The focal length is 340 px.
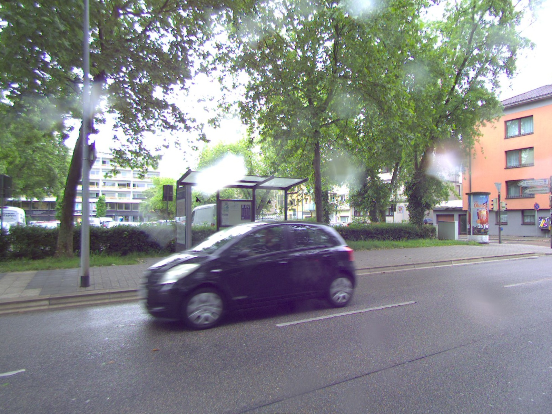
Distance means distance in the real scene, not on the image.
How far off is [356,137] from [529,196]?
22.5m

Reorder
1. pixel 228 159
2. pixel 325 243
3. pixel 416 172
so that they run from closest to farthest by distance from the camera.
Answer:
pixel 325 243 → pixel 416 172 → pixel 228 159

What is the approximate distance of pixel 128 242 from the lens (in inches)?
506

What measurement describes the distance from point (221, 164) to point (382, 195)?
72.5ft

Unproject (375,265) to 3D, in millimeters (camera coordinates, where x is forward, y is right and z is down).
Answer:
(10373, 3079, 1725)

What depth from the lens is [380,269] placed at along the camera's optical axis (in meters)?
10.3

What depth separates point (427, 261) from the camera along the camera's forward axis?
1150 centimetres

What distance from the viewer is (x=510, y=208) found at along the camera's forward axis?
31736 mm

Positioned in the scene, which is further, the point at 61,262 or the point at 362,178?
the point at 362,178

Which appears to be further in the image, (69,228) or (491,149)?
(491,149)

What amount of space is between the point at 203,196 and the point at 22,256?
57039mm

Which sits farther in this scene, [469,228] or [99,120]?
[469,228]

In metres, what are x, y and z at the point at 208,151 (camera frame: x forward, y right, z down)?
(40.50, -7.97, -6.28)

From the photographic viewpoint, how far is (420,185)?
20.5 m

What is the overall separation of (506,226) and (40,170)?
6079 cm

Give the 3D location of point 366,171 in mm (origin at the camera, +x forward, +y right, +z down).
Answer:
(25716, 6940, -2576)

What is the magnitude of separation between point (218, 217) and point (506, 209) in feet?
101

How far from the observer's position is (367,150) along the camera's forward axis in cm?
1818

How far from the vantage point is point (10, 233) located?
452 inches

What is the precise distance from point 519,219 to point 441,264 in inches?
1030

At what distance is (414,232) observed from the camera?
21.2 meters

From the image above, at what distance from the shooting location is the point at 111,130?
15237 mm

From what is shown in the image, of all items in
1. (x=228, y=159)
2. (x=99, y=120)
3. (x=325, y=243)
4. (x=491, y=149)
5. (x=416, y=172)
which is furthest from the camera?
(x=228, y=159)
